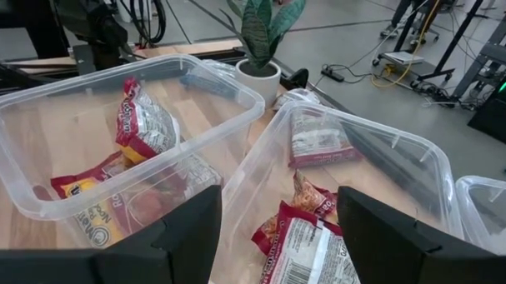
In 3D, how far are the fingertips from the small potted green plant?
44.5 cm
Horizontal and vertical move so the jaws point at the packet at (x=310, y=273)?
right 4.2 cm and down 14.8 cm
What's the approach distance from the fingertips to the packet at (x=310, y=273)?
10.8 cm
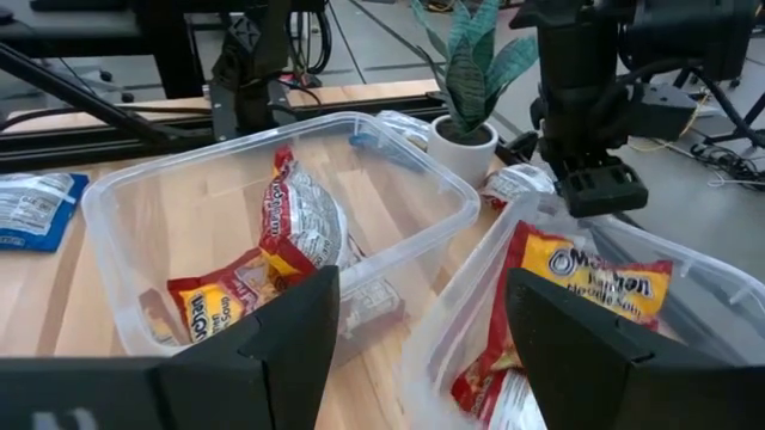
In 3D, how far are the fingertips from the small potted green plant?
42.8 cm
